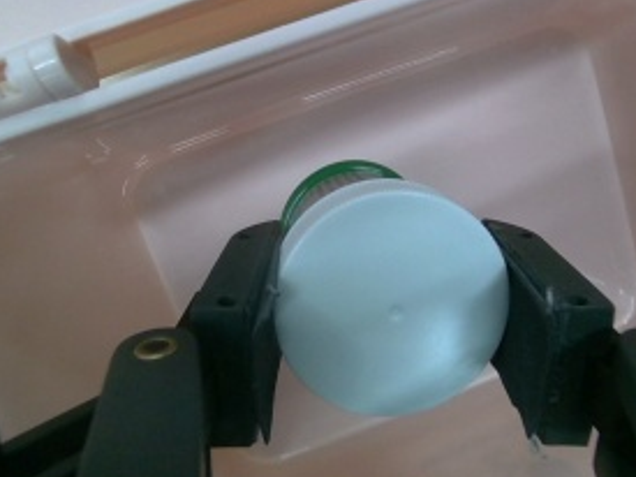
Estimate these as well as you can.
Q: How wide is the small bottle at 387,292, for grasping purposes? (Unit: cm)
A: roughly 4.3 cm
